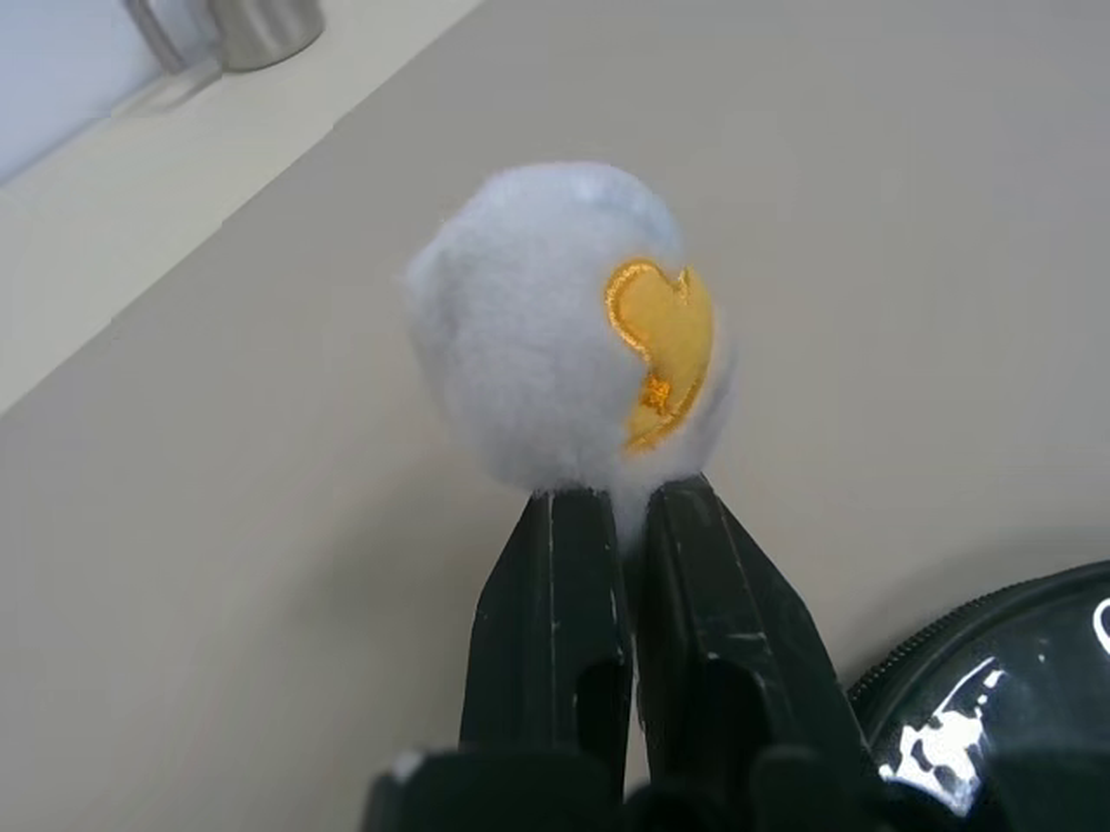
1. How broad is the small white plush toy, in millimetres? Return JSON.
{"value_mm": 46}
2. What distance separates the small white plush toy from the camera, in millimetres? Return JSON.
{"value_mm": 79}
